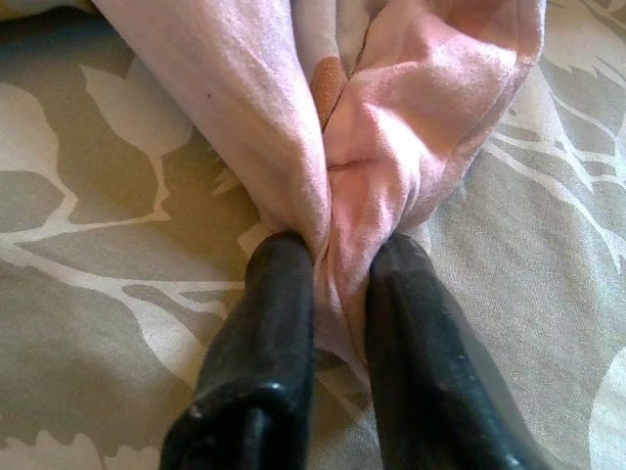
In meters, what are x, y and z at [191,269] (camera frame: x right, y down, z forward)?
(-0.028, 0.009, 0.091)

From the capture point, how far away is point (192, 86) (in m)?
0.09

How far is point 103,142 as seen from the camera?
0.310ft

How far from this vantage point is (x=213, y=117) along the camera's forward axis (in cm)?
9.2

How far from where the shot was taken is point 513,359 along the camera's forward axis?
9.5 cm

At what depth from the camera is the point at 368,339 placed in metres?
0.08

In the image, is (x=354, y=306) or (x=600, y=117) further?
(x=600, y=117)

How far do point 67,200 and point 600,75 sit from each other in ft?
0.51

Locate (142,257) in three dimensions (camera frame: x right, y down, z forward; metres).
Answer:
(-0.039, 0.006, 0.091)

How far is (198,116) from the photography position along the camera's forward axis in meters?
0.10

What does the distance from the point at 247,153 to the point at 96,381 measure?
58 mm

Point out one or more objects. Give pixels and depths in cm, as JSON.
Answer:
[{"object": "pink quilt", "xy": [371, 167], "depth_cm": 9.0}, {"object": "floral sheet", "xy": [98, 245], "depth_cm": 9.0}]

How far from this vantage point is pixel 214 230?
93 millimetres

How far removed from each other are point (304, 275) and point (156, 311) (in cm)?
3.7

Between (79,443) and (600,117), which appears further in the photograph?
(600,117)

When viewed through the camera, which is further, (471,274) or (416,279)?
(471,274)

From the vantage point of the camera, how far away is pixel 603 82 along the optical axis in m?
0.12
